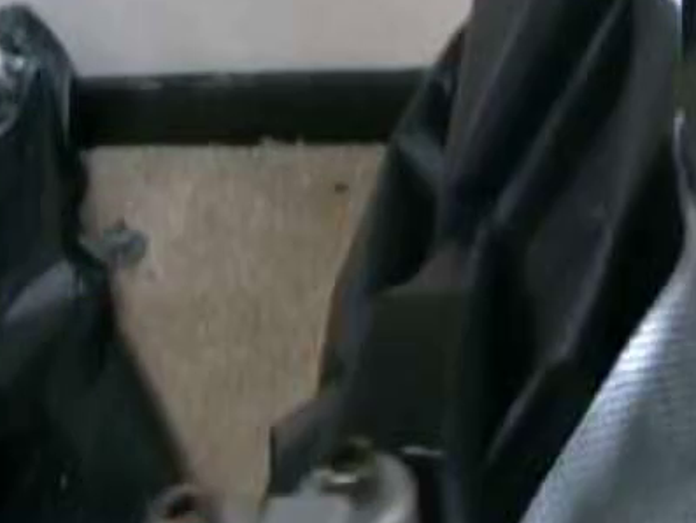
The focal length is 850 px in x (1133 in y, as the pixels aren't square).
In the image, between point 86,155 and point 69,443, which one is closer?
point 69,443

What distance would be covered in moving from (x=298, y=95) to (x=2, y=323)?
0.692 feet

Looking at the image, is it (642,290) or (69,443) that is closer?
(642,290)

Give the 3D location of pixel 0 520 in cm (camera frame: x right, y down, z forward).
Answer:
(-18.5, 10.5, 53.0)

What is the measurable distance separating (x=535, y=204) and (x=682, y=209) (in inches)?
0.87

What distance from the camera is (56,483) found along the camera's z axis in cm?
52.9

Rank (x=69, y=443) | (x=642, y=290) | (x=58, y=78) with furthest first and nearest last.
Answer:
(x=58, y=78) → (x=69, y=443) → (x=642, y=290)

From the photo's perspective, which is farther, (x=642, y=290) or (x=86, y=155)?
(x=86, y=155)

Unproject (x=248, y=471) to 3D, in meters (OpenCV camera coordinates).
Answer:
(-0.053, 0.089, 0.519)

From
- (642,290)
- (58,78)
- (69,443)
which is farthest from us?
(58,78)

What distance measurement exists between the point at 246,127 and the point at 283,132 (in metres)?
0.030

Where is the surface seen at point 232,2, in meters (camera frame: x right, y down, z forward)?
(-0.073, -0.127, 0.581)

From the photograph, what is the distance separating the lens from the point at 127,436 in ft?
1.759

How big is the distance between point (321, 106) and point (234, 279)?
10.5 centimetres

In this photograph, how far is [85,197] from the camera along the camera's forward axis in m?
0.688

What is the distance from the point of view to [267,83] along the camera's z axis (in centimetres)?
61.6

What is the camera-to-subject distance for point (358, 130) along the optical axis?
599mm

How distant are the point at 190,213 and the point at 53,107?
0.424 ft

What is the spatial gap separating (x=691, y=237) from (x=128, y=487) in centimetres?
44.5

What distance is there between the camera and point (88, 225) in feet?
2.206

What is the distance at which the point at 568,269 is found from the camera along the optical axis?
0.383 feet

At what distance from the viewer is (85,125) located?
2.323 feet

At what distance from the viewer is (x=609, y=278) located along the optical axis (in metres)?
0.113
